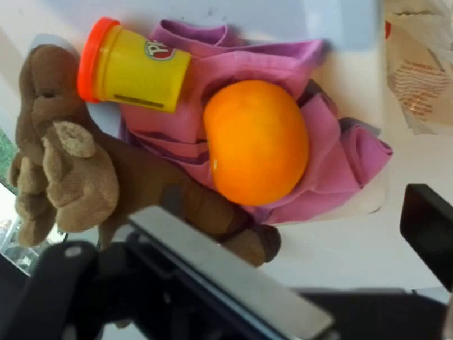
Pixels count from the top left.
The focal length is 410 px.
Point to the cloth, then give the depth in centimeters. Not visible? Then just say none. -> [249, 63], 25 centimetres
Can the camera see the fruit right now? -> Yes
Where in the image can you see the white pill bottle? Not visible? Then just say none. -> none
